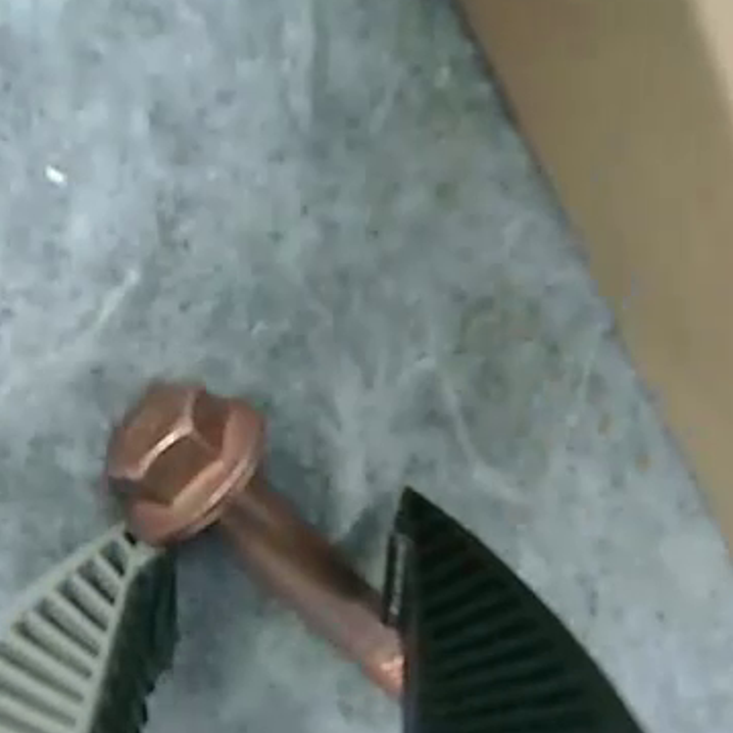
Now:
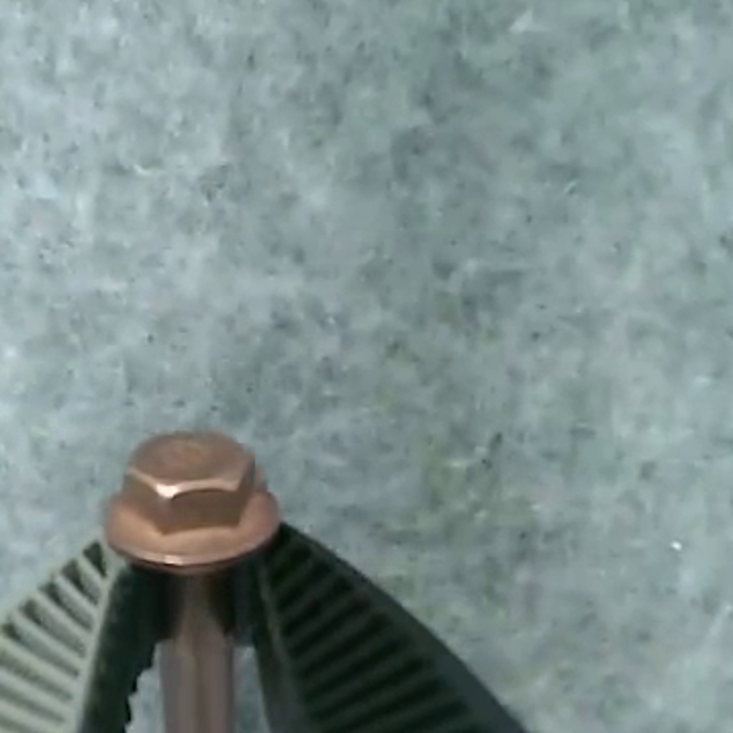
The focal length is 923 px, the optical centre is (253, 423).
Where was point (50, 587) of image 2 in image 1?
on the gripper
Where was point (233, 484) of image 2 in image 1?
moved
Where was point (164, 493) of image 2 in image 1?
moved
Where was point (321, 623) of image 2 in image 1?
on the gripper
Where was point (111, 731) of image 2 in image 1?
on the gripper
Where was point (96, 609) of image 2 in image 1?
on the gripper
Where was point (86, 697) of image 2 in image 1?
on the gripper
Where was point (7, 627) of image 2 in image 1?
on the gripper
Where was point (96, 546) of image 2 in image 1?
on the gripper
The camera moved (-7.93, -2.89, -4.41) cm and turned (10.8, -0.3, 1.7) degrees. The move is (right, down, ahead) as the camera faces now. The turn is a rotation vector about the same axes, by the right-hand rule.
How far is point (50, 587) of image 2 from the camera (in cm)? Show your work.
Same point in image 1: it moves with the camera, so can't triangulate
Depth ~ 10.8 cm
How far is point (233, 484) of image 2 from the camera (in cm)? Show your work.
Same point in image 1: it moved, so can't triangulate
Depth ~ 11.1 cm
